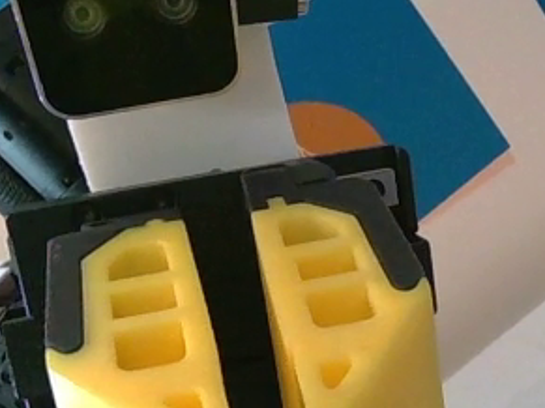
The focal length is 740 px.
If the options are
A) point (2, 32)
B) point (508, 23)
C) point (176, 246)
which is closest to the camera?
point (176, 246)

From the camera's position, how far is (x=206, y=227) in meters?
0.162

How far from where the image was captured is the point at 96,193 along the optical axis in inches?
6.36

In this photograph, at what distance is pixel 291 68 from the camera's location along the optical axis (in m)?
0.734

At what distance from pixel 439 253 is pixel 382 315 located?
0.699 metres

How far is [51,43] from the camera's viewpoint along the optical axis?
0.511 feet

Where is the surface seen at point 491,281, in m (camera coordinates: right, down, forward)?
(0.243, 0.086, 0.806)

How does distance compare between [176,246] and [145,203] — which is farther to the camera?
[145,203]

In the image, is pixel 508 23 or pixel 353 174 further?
pixel 508 23

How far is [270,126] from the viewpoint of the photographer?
0.581 feet

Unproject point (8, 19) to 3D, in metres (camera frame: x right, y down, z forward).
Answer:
(-0.077, -0.054, 0.219)

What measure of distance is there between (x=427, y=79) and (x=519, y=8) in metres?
0.120

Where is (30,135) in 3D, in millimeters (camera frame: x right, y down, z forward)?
(-73, -20, 226)

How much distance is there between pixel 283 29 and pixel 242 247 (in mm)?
591

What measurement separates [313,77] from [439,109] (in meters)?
0.137

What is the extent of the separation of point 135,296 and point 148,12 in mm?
63

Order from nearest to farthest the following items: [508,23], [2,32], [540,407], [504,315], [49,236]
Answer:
[49,236] → [2,32] → [540,407] → [508,23] → [504,315]

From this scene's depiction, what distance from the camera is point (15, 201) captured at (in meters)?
0.252

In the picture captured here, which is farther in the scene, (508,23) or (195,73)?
(508,23)

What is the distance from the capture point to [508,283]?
810 millimetres

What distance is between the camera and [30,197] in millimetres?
249

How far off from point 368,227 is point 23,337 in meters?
0.081

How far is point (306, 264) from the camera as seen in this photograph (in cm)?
13.2
